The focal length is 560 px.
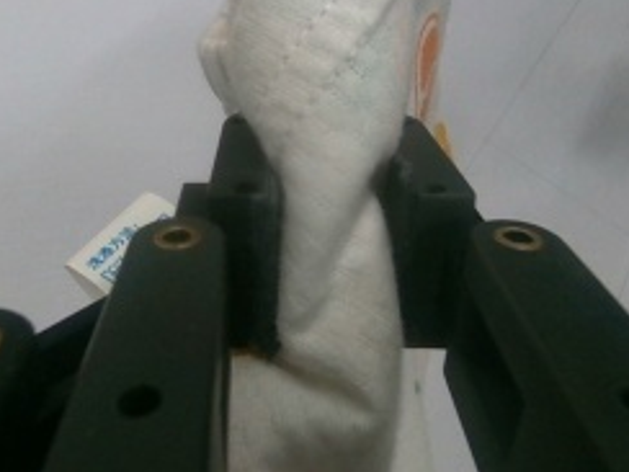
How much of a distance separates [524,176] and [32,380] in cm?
27.8

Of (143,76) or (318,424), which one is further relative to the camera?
(143,76)

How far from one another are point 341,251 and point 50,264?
16.8cm

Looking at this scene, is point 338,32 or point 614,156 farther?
point 614,156

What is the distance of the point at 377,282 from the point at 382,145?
0.076 ft

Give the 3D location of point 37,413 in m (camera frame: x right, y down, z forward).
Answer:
(-0.032, 0.021, 0.064)

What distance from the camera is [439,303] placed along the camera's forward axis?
9.4 centimetres

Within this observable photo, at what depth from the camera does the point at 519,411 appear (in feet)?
0.226

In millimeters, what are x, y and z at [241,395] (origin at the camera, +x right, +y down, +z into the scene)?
(-12, 25, 88)

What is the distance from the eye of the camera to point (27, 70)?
25.8 cm

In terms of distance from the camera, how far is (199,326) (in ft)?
0.204

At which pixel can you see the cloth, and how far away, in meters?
(326, 158), 0.090 meters

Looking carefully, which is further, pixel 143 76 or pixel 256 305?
pixel 143 76

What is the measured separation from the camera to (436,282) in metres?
0.092

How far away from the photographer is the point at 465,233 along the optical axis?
0.089 meters

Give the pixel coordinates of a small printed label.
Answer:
(119, 243)

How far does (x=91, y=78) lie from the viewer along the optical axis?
26.4 centimetres

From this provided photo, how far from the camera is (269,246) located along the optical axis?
0.086 m

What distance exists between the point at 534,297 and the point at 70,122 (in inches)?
9.28
